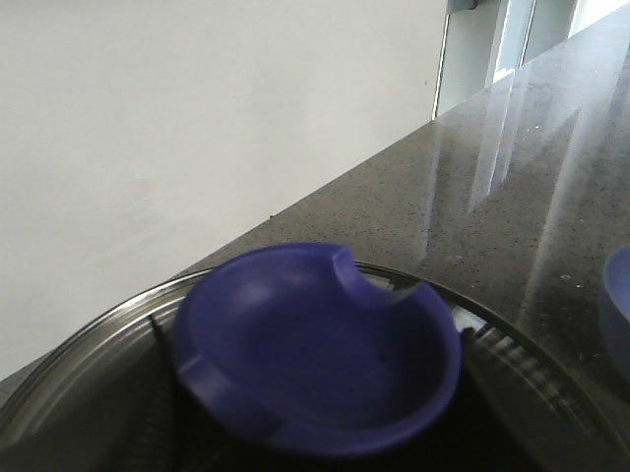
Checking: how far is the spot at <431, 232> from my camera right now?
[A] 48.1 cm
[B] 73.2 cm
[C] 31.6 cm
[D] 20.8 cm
[A]
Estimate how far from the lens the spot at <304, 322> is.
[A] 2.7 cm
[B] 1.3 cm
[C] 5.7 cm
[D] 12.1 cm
[D]
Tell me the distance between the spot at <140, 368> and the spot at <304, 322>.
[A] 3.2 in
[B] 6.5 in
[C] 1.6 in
[C]
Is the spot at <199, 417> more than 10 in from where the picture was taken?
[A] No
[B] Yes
[A]
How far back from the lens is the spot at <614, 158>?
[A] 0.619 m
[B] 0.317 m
[A]
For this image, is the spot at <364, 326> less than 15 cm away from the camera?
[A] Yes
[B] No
[A]
